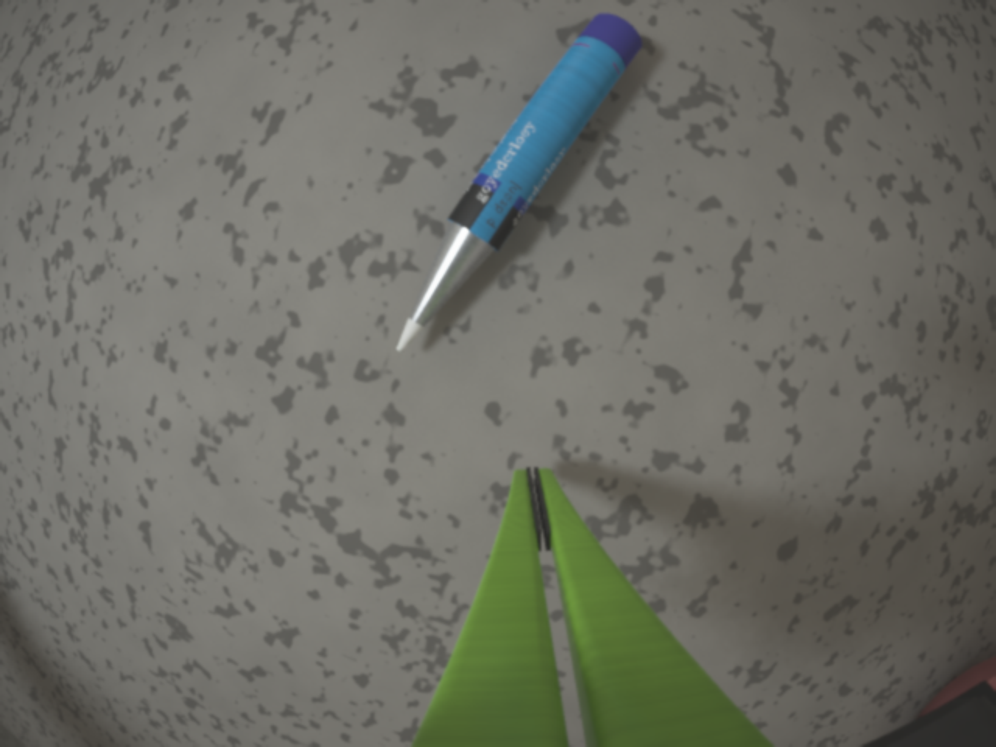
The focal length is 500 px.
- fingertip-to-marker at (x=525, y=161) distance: 0.095 m.
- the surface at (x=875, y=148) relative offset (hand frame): Right 0.138 m, then up 0.118 m, then forward 0.020 m.
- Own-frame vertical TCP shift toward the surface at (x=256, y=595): Down.
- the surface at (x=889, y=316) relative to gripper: Right 0.142 m, then up 0.052 m, then forward 0.012 m.
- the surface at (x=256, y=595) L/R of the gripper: Left.
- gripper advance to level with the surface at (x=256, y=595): 0.017 m.
